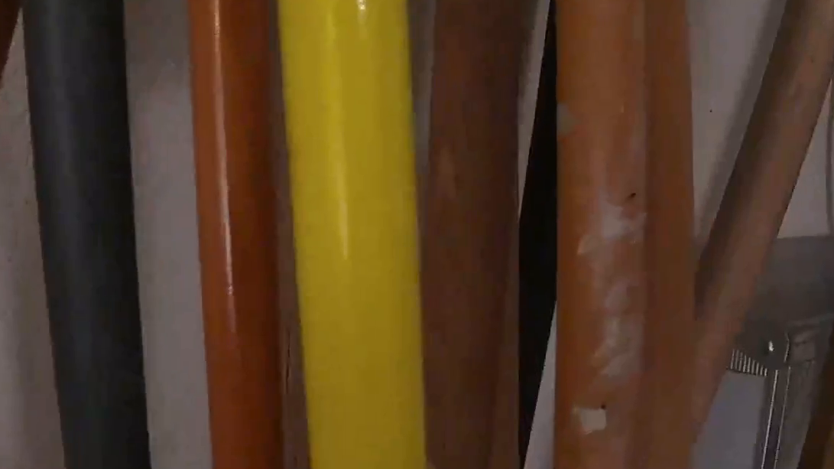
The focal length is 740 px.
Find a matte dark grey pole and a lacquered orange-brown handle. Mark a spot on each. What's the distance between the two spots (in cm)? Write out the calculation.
Matte dark grey pole: at (68, 103), depth: about 21.3 cm
Lacquered orange-brown handle: at (228, 210), depth: about 20.3 cm
Offset across the image: about 5.9 cm
Depth offset = 21.3 - 20.3 = 1.0 cm
Straight-line distance = sqrt(offset across the image^2 + depth offset^2) = sqrt(5.9^2 + 1.0^2) = 6.0 cm
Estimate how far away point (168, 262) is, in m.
0.361
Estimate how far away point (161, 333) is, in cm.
37.6
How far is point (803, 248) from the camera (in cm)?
63.8
